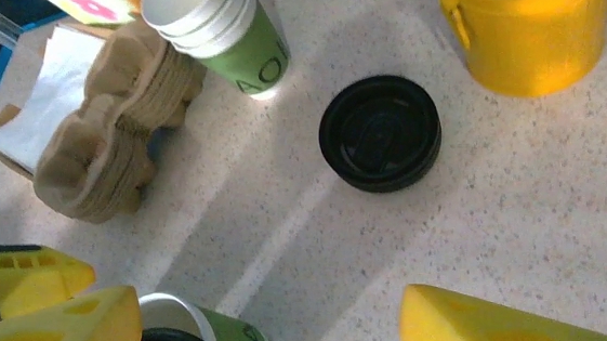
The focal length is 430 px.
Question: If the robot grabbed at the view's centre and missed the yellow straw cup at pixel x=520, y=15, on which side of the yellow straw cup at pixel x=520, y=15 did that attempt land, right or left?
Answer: left

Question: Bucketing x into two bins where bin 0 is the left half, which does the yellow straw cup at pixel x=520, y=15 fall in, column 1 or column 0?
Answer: column 1

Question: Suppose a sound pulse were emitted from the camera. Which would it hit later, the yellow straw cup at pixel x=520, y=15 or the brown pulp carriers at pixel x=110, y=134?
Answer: the brown pulp carriers

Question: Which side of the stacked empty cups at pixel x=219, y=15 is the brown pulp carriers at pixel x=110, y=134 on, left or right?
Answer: left

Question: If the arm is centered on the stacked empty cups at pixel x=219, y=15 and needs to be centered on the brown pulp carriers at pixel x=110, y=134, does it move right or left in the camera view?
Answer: left

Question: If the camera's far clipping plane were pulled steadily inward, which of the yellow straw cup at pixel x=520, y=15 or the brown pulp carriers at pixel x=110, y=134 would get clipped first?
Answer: the brown pulp carriers

